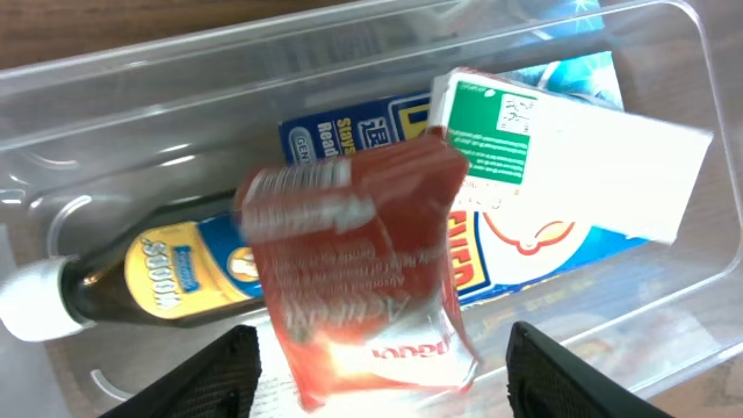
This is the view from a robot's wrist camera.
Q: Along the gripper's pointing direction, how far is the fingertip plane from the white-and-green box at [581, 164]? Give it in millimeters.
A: Roughly 78 millimeters.
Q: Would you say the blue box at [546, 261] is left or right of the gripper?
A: Right.
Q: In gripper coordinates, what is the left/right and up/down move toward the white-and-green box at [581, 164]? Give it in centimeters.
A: Right by 8.6 centimeters, up by 2.1 centimeters.
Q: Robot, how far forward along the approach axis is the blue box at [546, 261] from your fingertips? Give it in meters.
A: Roughly 0.065 meters.
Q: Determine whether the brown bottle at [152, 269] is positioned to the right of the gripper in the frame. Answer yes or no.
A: No.
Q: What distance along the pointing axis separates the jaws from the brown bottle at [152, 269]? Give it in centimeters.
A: Roughly 4.4 centimeters.
